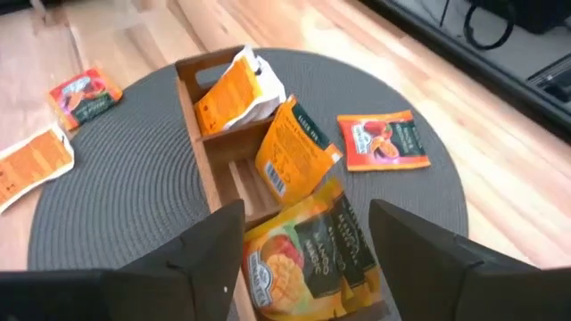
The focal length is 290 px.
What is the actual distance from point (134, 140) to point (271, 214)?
18.0 centimetres

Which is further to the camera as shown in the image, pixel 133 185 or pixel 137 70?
pixel 137 70

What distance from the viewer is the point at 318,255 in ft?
0.52

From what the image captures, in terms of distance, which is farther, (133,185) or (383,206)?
(133,185)

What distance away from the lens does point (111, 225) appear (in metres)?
0.24

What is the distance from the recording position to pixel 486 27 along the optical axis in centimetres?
172.0

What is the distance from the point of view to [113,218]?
0.24m

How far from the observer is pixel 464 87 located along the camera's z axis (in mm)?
326

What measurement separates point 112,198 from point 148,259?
0.740 feet

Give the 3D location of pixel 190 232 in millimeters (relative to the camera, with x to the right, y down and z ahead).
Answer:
(-24, 18, 75)

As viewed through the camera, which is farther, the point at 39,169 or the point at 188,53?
the point at 188,53

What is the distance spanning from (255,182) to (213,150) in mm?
45

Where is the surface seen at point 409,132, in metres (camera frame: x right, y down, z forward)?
(0.124, -0.030, 0.284)

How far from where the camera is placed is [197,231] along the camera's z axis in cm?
7.6

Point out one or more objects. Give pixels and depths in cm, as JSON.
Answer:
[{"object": "mango sachet", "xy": [308, 250], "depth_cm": 16.0}]

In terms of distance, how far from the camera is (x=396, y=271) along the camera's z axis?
87 millimetres

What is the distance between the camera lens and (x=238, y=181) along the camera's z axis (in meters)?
0.25

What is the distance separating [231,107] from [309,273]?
14.7cm
